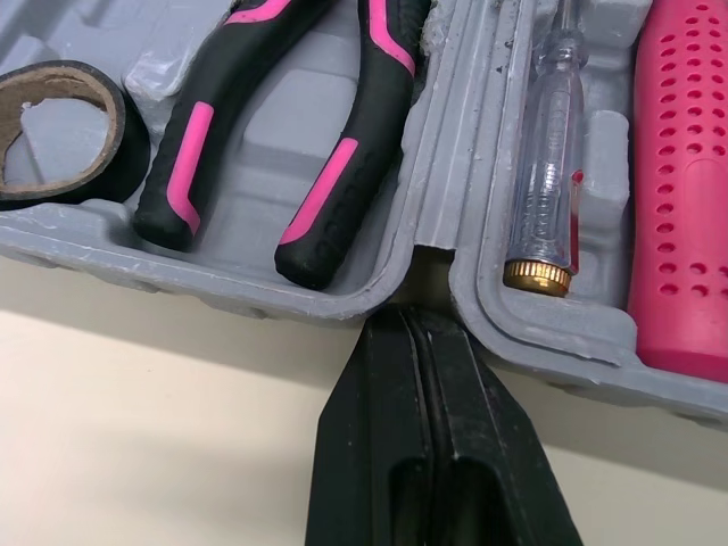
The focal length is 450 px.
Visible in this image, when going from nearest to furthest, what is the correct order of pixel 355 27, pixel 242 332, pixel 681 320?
pixel 681 320, pixel 242 332, pixel 355 27

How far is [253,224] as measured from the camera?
0.338 ft

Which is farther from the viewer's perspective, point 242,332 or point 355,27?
point 355,27

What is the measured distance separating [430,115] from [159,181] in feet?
0.19

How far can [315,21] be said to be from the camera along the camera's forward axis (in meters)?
0.12

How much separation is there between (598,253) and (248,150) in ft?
0.28

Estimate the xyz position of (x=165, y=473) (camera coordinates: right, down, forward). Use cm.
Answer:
(-4.1, 4.0, 9.0)

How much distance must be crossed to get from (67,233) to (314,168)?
0.173ft

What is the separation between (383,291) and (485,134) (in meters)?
0.04

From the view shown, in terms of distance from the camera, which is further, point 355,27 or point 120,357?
point 355,27

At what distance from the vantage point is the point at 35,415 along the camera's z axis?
0.309 feet

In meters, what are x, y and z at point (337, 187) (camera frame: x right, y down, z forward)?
(-0.006, -0.018, 0.088)

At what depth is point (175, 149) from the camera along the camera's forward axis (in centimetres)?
9.2

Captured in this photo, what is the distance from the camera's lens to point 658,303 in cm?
8.2

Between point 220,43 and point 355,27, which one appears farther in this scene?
point 355,27

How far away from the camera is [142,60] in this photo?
0.11 meters

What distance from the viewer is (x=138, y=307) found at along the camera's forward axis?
0.10 metres

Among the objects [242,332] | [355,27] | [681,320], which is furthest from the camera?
[355,27]

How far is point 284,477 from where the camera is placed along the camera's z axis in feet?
0.29

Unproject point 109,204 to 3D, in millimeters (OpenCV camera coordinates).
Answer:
(-55, -16, 95)

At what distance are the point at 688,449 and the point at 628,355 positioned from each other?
0.110 ft

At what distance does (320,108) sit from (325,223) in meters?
0.04

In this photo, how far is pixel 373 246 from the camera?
0.301 ft
